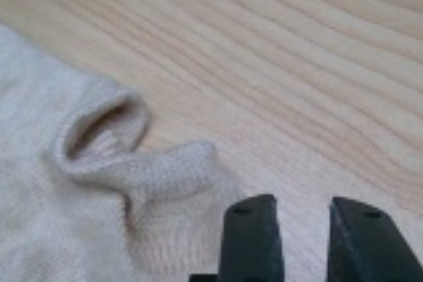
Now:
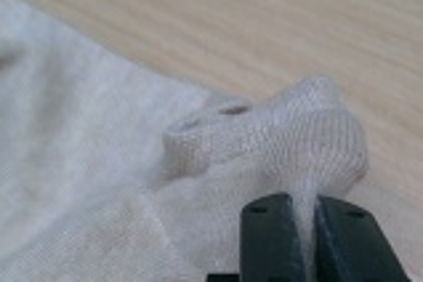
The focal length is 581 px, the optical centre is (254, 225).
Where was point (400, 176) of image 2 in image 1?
out of view
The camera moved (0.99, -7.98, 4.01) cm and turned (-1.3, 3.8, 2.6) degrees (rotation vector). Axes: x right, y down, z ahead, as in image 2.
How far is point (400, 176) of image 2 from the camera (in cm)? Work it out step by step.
Match in image 1: out of view, so can't triangulate
Depth by eye ≈ 15.6 cm
